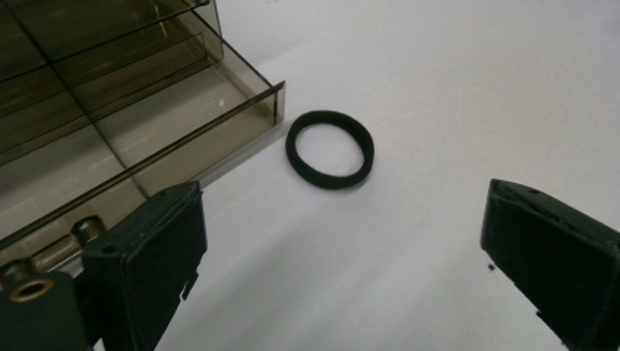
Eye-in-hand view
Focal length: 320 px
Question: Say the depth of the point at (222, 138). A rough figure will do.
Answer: The depth is 15 cm.

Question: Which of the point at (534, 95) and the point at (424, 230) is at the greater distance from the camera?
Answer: It's the point at (534, 95).

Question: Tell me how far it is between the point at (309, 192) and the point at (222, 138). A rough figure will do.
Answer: approx 5 cm

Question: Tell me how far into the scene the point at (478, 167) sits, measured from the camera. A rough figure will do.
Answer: I'd say 17 cm.

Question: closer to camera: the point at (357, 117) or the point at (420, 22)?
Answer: The point at (357, 117), I think.

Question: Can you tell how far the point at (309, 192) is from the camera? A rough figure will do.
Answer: Estimated at 16 cm.

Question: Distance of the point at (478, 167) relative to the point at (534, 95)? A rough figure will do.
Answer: Just about 8 cm.

